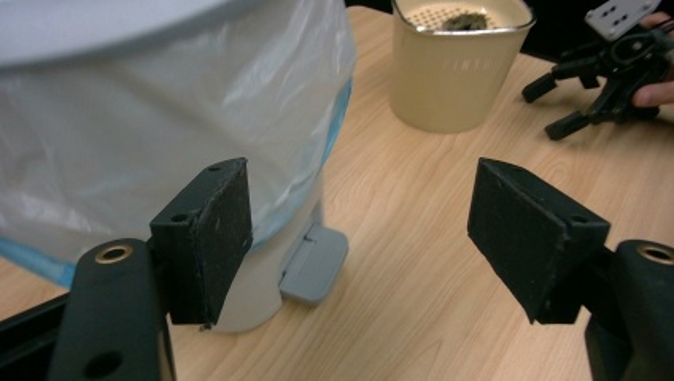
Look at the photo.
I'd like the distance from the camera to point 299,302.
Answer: 29.5 centimeters.
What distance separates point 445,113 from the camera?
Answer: The camera is 40.9 centimeters from point 445,113.
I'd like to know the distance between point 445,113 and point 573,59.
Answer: Best guess: 18.2 centimeters.
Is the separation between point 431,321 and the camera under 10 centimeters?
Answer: no
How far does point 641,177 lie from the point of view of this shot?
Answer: It's about 37.5 centimeters away.
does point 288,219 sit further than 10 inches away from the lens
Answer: no
